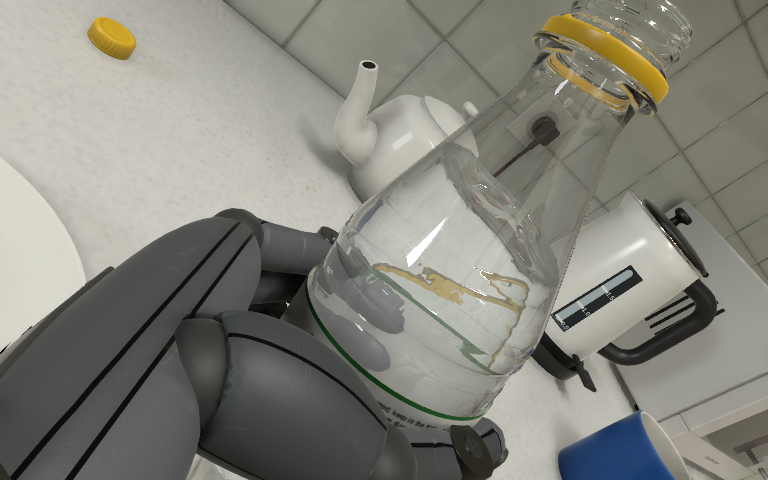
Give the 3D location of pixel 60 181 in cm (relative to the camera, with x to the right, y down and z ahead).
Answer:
(-17.8, -3.2, 26.9)

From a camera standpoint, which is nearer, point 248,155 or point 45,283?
point 45,283

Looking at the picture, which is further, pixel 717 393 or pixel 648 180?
pixel 648 180

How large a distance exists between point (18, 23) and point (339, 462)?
37.6 cm

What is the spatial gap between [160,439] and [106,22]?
40.1cm

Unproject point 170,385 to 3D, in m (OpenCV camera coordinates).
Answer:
(-0.030, 0.020, 0.068)

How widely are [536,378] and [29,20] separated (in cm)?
58.9

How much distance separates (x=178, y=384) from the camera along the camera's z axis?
69 mm

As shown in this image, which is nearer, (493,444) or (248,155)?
(493,444)

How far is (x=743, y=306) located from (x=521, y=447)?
52.1 centimetres

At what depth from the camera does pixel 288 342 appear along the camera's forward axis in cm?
8.2

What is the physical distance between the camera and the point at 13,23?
1.035 ft

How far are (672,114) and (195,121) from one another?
29.00 inches

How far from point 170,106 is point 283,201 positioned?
11.4 cm

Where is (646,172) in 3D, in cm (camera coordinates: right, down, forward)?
(46.4, -11.9, 86.5)

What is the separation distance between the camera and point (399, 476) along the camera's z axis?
89mm

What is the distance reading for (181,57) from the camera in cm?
44.1

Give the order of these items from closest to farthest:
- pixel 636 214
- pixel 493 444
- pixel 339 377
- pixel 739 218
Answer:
1. pixel 339 377
2. pixel 493 444
3. pixel 636 214
4. pixel 739 218

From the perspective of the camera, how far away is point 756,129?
2.720 ft

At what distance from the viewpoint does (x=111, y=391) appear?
0.06 m

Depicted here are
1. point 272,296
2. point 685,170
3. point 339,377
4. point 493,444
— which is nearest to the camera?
point 339,377

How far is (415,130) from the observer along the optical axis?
47.7 centimetres

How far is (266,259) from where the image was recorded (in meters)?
0.13
